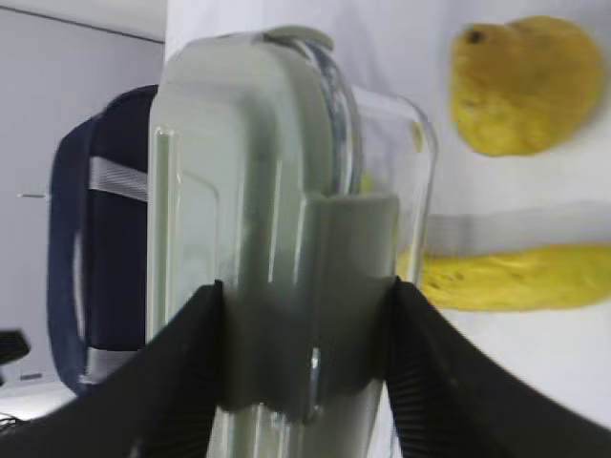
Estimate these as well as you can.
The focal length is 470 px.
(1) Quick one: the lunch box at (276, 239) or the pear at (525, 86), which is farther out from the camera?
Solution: pear
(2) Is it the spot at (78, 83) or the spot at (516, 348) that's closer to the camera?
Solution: spot at (516, 348)
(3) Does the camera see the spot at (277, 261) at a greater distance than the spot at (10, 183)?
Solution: no
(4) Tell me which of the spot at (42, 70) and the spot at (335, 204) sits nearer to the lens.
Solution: spot at (335, 204)
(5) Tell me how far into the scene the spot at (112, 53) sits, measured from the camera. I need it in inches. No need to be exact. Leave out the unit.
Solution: 42
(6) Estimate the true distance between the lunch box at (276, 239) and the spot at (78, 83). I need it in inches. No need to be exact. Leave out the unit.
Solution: 43
